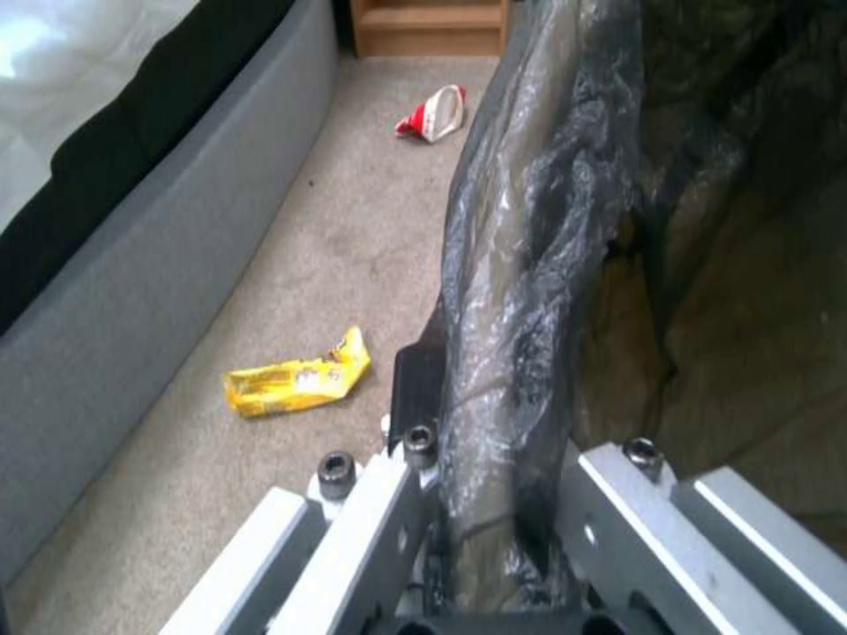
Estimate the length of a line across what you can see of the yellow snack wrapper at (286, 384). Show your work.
True size: about 18.4 cm
Edge pixels: (230, 406), (368, 354)
Apparent size = sqrt((368 - 230)^2 + (406 - 354)^2) = 147 px
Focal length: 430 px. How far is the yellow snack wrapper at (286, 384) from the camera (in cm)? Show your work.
Distance = focal length * true size / apparent size = 430 * 18.4 / 147 = 53.8 cm
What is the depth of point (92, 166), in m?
0.480
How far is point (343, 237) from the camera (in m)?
0.768
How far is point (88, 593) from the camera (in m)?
0.479
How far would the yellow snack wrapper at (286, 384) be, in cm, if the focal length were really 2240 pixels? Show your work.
Distance = focal length * true size / apparent size = 2240 * 18.4 / 147 = 280.4 cm
